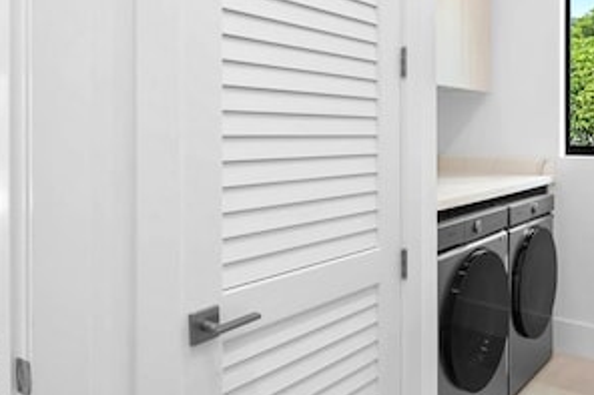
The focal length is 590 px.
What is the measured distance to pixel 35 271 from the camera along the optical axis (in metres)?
0.95

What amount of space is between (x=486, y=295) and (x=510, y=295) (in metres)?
0.31

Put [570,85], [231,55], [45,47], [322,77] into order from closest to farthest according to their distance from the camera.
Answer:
[45,47] < [231,55] < [322,77] < [570,85]

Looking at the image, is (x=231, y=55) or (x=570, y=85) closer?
(x=231, y=55)

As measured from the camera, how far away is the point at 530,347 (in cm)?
268

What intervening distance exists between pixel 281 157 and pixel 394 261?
1.78ft

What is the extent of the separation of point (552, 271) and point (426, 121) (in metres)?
1.44

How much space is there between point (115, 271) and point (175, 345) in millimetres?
184

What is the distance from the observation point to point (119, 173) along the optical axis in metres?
1.00

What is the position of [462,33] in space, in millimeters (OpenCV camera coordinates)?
(845, -837, 2820)

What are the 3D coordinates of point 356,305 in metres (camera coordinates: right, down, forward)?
(0.16, 0.27, 1.54)

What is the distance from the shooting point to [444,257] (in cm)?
194

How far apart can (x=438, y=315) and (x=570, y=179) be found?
147 centimetres

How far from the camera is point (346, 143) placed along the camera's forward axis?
1.45 m

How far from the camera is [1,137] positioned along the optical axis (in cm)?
97

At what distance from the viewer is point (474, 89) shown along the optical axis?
3.00 meters

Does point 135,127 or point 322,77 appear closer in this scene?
point 135,127

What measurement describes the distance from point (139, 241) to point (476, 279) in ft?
4.56

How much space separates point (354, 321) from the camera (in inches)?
60.4

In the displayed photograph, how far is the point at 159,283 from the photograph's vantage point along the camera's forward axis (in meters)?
1.06

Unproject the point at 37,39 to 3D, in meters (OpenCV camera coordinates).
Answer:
(-0.38, -0.24, 0.91)

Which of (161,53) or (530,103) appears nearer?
(161,53)

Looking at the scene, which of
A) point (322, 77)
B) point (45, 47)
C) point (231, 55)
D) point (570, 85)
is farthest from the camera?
point (570, 85)
